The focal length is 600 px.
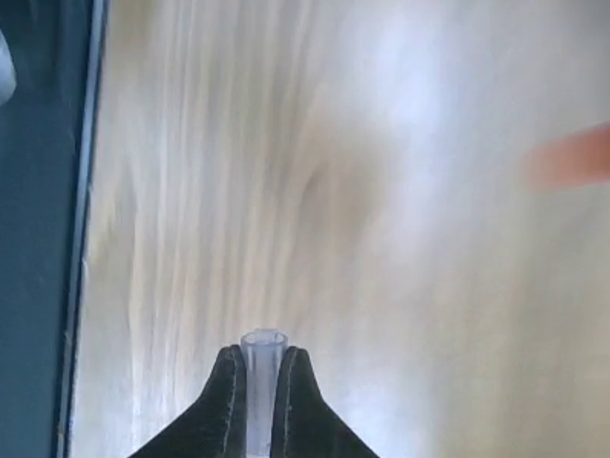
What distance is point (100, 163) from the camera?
0.32m

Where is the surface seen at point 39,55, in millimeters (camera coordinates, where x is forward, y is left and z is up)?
(316, 138, 89)

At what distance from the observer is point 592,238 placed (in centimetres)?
32.2

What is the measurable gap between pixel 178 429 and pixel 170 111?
252mm

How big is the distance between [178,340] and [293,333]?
0.06 metres

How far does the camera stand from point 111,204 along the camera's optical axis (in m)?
0.32

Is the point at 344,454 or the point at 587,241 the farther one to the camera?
the point at 587,241

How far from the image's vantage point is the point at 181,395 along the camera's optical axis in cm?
31.2

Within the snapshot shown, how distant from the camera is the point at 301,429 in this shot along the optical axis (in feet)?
0.30

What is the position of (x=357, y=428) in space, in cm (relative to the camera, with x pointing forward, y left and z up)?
(31.4, -2.8, -10.6)

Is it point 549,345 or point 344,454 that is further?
point 549,345

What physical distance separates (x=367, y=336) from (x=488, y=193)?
0.10 m

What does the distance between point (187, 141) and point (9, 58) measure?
0.331ft

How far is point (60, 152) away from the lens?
12.48 inches

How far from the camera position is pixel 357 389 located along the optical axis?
315 millimetres

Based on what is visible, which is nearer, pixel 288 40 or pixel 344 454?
pixel 344 454

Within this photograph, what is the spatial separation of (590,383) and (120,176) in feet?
0.90

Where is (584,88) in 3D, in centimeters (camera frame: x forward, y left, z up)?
(32.6, -14.8, 7.4)

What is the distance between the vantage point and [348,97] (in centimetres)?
32.3

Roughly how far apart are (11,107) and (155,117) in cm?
7.5

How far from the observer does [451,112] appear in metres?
0.32
